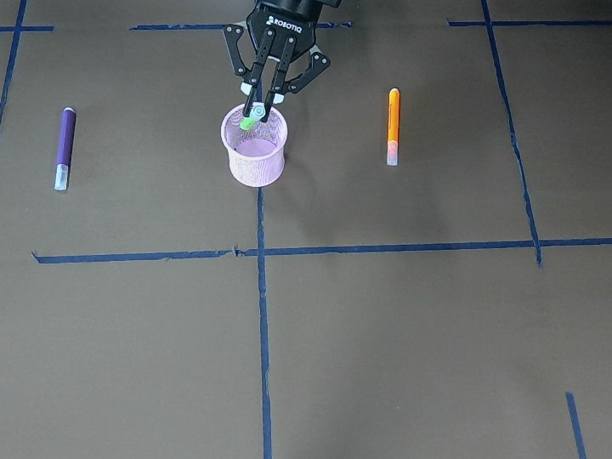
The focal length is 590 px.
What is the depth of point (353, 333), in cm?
79.5
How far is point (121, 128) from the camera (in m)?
0.907
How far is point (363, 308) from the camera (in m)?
0.809
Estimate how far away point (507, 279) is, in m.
0.839
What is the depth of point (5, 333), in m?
0.777
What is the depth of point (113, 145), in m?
0.893
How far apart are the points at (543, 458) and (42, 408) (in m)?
0.632
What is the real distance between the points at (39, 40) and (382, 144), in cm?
58.7
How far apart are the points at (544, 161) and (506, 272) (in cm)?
19.8
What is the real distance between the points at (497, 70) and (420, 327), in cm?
45.7
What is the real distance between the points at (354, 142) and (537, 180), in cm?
28.8
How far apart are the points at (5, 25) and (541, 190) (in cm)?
90.0
